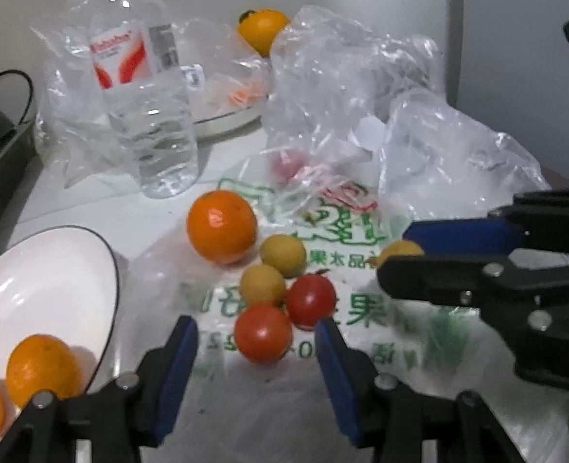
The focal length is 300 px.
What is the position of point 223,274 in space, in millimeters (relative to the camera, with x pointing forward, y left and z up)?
(178, 37, -26)

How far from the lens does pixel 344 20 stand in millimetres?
188

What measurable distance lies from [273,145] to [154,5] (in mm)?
151

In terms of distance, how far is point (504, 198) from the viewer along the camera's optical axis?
17.1 centimetres

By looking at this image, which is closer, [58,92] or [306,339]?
[306,339]

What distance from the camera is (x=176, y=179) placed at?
0.246 meters

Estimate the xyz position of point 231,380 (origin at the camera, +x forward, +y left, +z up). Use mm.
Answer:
(130, 25, -72)

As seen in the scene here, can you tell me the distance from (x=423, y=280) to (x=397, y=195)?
0.380ft

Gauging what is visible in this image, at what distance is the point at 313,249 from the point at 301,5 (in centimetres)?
54.0

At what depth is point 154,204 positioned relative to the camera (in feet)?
0.804

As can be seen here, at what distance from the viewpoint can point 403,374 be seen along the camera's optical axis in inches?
5.00

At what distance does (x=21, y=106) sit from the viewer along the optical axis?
35.8cm

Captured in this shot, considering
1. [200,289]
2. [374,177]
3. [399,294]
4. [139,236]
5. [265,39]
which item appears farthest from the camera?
[265,39]

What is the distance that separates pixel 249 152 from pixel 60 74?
0.769 feet

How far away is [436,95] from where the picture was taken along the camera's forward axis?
7.76 inches

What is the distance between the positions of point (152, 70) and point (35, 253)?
168mm

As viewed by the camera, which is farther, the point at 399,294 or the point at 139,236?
the point at 139,236

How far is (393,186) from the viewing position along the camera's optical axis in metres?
0.199

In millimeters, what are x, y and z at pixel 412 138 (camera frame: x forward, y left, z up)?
(201, -96, 70)

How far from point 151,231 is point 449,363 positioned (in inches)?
8.77

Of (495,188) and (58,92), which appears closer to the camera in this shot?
(495,188)

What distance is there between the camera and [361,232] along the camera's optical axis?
203 mm

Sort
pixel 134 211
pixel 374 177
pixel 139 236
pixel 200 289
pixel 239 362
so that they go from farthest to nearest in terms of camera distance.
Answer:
pixel 134 211, pixel 139 236, pixel 374 177, pixel 200 289, pixel 239 362
